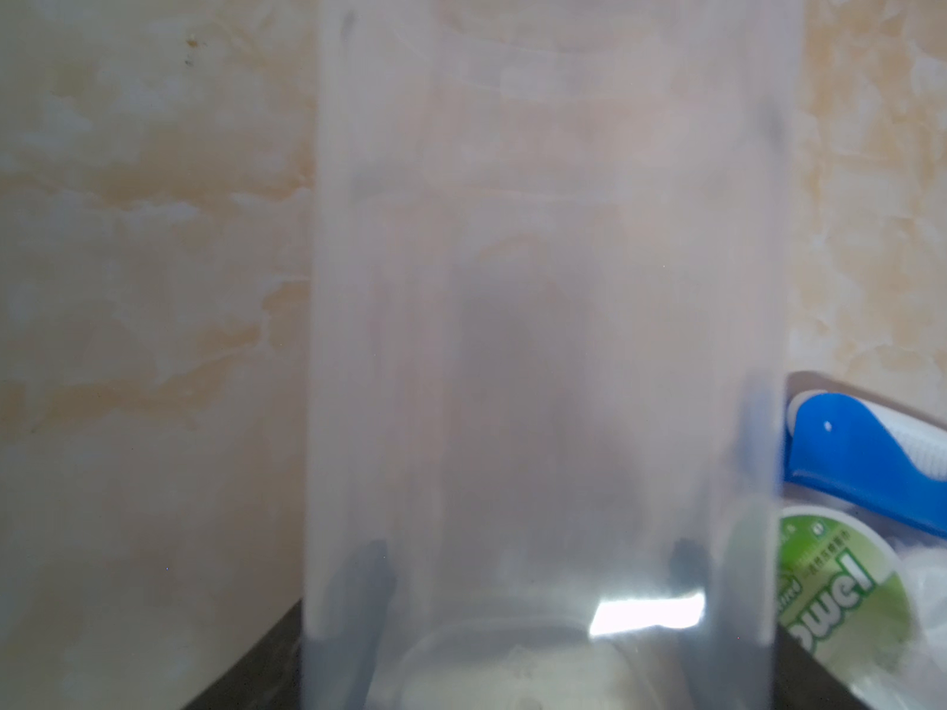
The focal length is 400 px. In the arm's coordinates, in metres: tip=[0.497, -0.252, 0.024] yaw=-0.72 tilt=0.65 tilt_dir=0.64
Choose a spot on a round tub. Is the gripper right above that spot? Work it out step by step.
Round tub: pixel (836, 590)
Going straight down, the gripper lands at: (519, 553)
Offset right in the picture ≈ 0.075 m
Offset up in the picture ≈ -0.006 m
Picture right, in the arm's axes = (cos(yaw), sin(yaw)) = (cos(-0.72), sin(-0.72)) = (0.752, -0.659)
Picture up, in the arm's axes = (-sin(yaw), cos(yaw)) = (0.659, 0.752)
Move = offset right * picture right + offset up * picture up = 0.075 * (0.752, -0.659) + (-0.006) * (0.659, 0.752) = (0.052, -0.054) m
New position = tip + move = (0.497, -0.252) + (0.052, -0.054) = (0.549, -0.306) m
Length of the move = sqrt(0.052^2 + (-0.054)^2) = 0.075 m
Lined up (within 0.02 m)? 0.075 >= 0.02, so no
